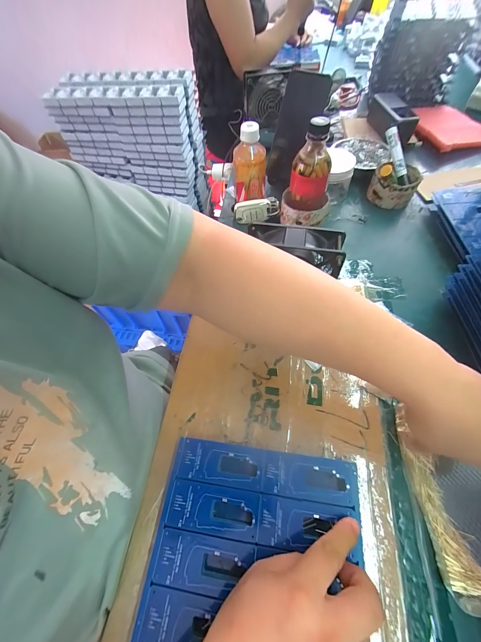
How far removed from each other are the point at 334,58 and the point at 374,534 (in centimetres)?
140.9

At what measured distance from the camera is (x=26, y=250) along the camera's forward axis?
0.173 m

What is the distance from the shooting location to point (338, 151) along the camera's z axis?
506mm

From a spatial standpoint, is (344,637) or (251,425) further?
(251,425)

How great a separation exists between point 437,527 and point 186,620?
24.5 centimetres

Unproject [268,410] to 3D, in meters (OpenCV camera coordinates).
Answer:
(0.035, 0.111, 0.321)

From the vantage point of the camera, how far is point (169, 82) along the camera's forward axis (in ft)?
1.979

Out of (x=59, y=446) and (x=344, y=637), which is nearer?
(x=344, y=637)

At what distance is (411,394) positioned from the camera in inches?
8.05

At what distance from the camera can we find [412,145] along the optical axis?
0.586 m

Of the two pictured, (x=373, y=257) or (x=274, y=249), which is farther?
(x=373, y=257)

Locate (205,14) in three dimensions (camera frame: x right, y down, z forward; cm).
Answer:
(-10.6, -93.6, 79.2)

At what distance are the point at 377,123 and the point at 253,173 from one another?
1.326ft

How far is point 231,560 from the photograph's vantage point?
239 mm

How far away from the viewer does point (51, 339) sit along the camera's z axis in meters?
0.208

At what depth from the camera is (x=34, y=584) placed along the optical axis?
20.4 cm

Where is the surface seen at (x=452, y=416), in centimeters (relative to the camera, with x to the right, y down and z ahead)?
(16.0, 7.2, 19.6)

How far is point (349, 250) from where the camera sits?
0.457m

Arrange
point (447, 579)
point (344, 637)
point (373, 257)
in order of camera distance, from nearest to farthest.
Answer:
point (344, 637), point (447, 579), point (373, 257)

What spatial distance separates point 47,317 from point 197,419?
0.651 ft

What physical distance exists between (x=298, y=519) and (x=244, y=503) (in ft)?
0.176

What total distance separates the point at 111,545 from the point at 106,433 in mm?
103

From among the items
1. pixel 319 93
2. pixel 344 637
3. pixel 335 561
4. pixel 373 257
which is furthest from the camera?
pixel 319 93
